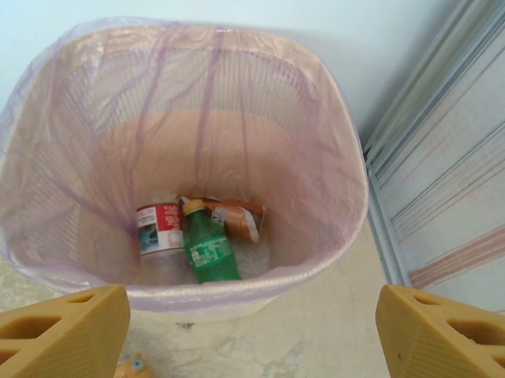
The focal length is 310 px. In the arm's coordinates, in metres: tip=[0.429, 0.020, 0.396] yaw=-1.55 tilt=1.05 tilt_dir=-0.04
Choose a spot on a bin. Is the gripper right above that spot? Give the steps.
Bin: at (134, 108)
Spot straight below the gripper: (225, 367)
Error right in the image ≈ -0.119 m
Error up in the image ≈ 0.241 m
Image right, in the arm's axes = (cos(yaw), sin(yaw)) = (cos(-1.55), sin(-1.55)) = (0.021, -1.000)
Image up, in the arm's axes = (-sin(yaw), cos(yaw)) = (1.000, 0.021)
Move = error right · image right + error up · image up = -0.119 · (0.021, -1.000) + 0.241 · (1.000, 0.021) = (0.239, 0.124) m
Target = tip + move = (0.429, 0.020) + (0.239, 0.124) = (0.668, 0.144) m
Distance to move = √(0.239² + 0.124²) = 0.269 m
Lined up (within 0.02 m)? 0.269 ≥ 0.02, so no
